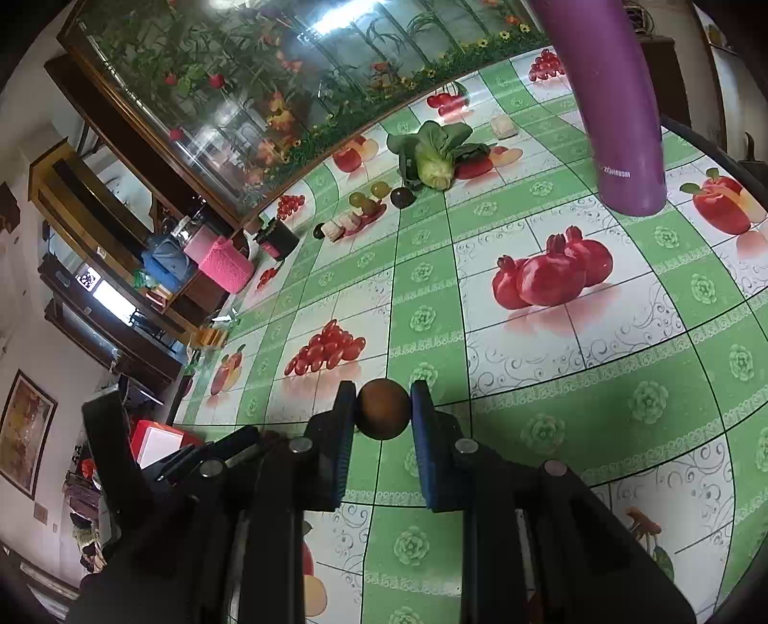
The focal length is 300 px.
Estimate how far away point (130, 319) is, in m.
3.123
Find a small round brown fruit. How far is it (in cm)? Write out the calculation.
Location: (382, 414)
Edges: (380, 440), (387, 378)
Size in the image = sqrt((387 - 380)**2 + (440 - 378)**2) = 62 px
Actual size ~ 2.4 cm
Depth = focal length * actual size / size in the image = 300 * 2.4 / 62 = 11.6 cm
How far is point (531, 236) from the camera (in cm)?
19.6
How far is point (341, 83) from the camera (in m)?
0.935
